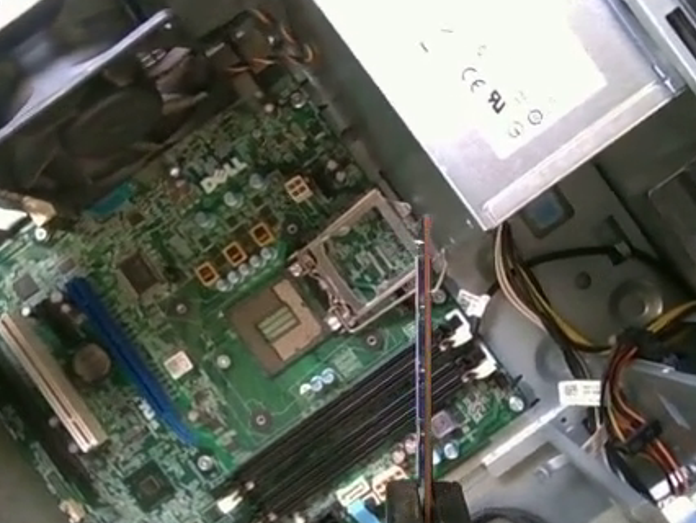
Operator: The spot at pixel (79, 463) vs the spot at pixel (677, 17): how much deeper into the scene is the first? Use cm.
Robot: 15.7 centimeters
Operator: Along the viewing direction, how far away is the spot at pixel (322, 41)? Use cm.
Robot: 25.6 centimeters
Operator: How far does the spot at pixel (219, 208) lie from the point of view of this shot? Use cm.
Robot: 36.0 centimeters
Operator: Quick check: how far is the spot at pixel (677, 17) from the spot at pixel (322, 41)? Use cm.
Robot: 12.6 centimeters
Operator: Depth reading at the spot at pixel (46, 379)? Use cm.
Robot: 34.7 centimeters
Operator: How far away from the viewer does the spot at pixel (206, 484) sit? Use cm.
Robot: 35.2 centimeters
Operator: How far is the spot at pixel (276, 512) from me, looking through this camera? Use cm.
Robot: 34.3 centimeters
